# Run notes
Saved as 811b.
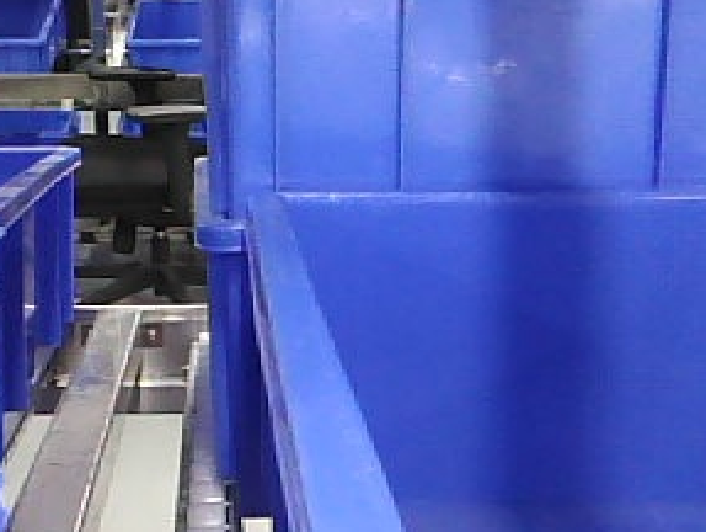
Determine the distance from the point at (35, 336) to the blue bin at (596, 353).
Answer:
0.46 m
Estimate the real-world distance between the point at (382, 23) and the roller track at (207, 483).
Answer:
0.29 m
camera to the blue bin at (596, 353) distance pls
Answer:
0.65 m
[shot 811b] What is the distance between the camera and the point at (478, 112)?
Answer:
0.67 m
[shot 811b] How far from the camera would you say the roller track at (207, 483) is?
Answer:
0.72 m
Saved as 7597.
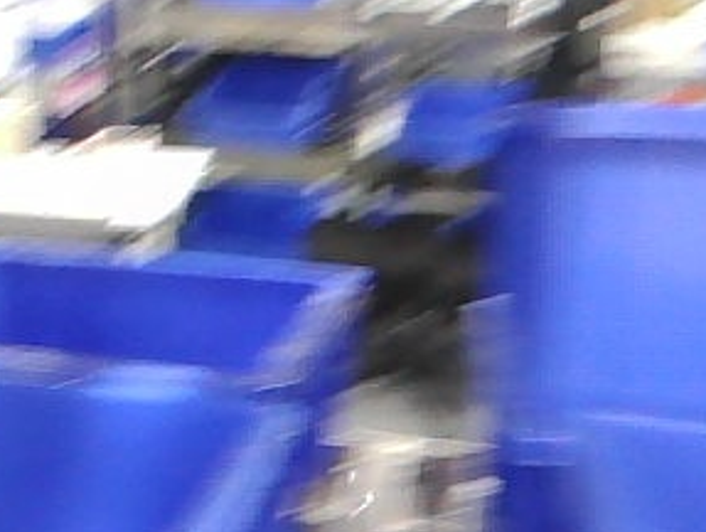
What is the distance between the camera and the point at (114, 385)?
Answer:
0.62 m
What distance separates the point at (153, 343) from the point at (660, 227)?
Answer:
0.56 m
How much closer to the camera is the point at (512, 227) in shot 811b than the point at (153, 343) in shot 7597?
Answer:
0.43 m
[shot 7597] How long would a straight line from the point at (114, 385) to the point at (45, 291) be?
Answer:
0.47 m
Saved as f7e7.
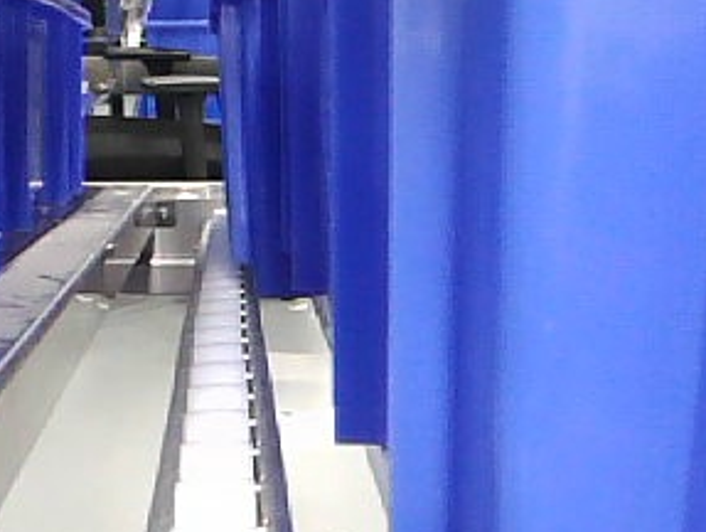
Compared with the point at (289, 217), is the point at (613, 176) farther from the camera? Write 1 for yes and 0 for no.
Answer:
0
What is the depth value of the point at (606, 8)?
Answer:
0.17 m
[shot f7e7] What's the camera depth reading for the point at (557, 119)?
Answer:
0.17 m
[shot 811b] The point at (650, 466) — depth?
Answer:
0.66 m
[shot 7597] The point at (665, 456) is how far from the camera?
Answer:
0.60 m
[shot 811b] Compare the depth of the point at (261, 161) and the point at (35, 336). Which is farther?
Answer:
the point at (35, 336)
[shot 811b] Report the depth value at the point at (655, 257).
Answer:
0.64 m
